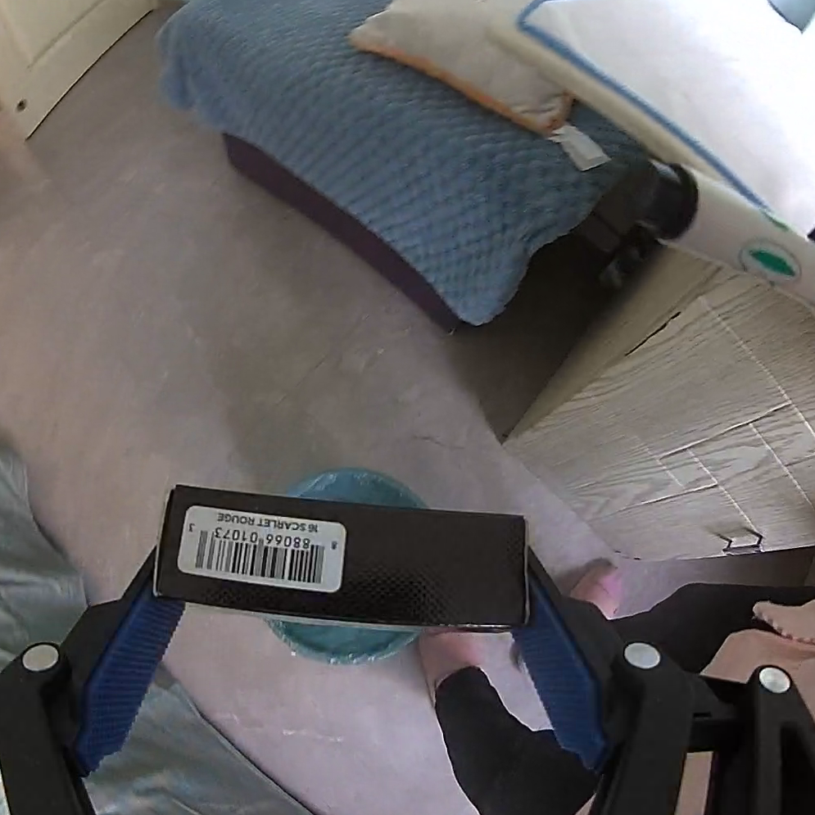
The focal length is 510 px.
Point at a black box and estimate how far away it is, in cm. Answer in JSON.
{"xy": [301, 558], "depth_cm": 9.0}
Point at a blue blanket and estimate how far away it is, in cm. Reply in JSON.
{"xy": [460, 188], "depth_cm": 56.1}
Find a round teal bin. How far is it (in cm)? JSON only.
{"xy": [328, 643], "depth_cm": 59.9}
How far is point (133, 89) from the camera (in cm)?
113.7
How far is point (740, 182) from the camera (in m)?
0.173
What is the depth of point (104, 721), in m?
0.064
